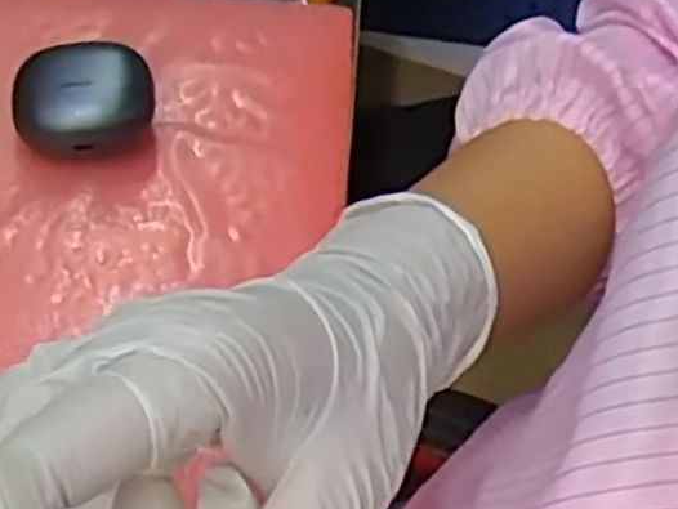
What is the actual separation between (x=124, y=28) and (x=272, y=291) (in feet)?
0.877

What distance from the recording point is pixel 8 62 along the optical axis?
1.452 ft

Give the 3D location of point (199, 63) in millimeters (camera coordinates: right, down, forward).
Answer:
(-63, -85, 456)

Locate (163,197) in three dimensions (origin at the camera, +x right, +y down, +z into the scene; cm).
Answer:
(-7.3, -2.3, 41.5)

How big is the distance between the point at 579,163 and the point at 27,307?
20.3cm

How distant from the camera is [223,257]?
0.403m

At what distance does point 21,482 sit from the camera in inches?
6.98

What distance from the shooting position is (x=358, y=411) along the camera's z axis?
223 mm

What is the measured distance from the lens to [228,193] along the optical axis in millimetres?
419

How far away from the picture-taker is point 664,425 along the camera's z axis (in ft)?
0.666

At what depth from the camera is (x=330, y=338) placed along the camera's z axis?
0.737 feet

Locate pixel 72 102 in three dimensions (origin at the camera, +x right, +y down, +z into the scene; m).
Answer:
(-0.105, -0.060, 0.397)

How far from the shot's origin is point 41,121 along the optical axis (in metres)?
0.402

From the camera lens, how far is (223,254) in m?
0.404
